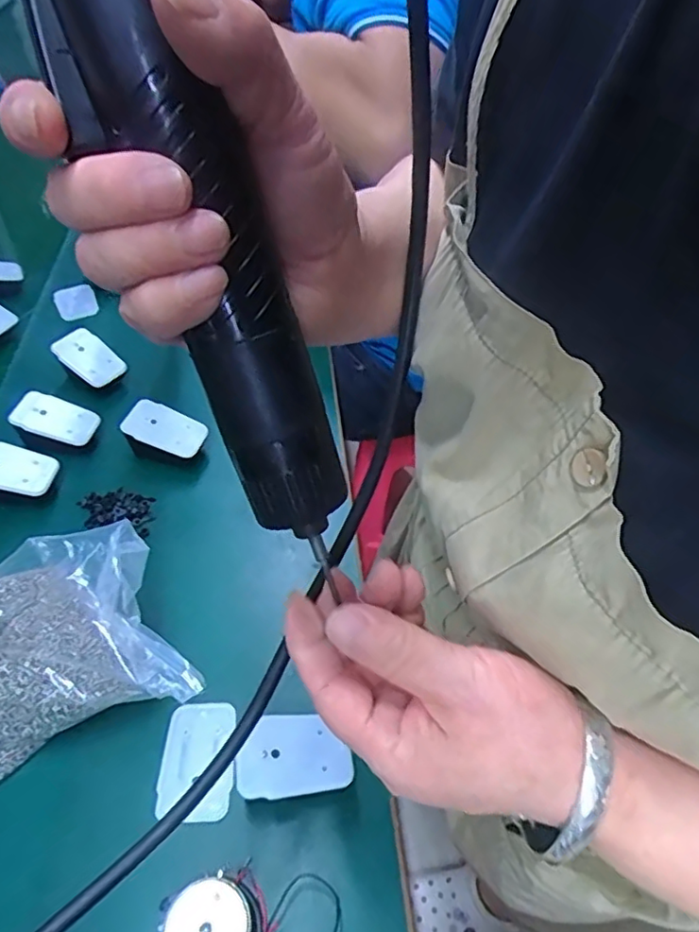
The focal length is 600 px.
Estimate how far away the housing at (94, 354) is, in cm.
62.0
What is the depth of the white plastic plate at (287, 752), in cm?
35.7
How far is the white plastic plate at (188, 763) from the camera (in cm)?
38.4
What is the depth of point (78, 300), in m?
0.743
